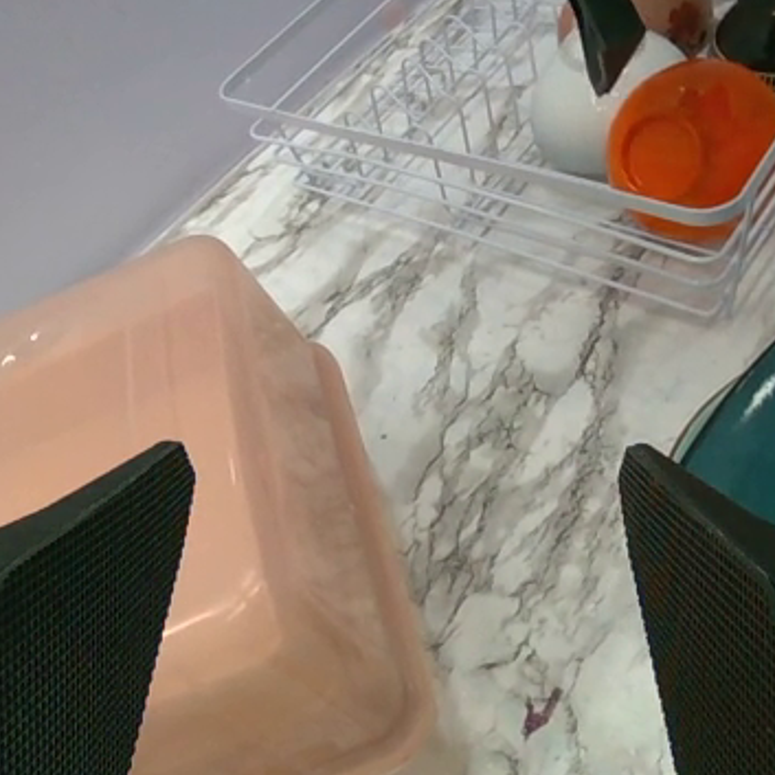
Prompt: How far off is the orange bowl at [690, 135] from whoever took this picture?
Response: ~47.7 cm

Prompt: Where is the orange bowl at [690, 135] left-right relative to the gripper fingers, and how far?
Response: 14.6 cm right

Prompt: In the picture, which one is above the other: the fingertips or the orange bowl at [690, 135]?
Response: the orange bowl at [690, 135]

